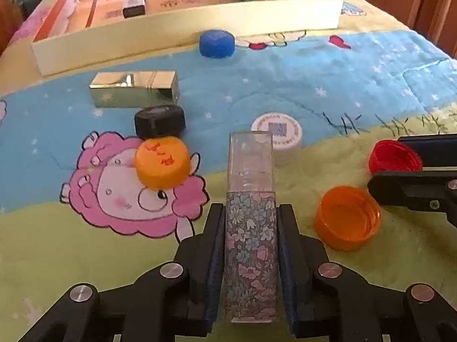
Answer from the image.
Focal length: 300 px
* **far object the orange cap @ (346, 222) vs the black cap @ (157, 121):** The black cap.
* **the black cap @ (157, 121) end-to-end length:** 29 mm.
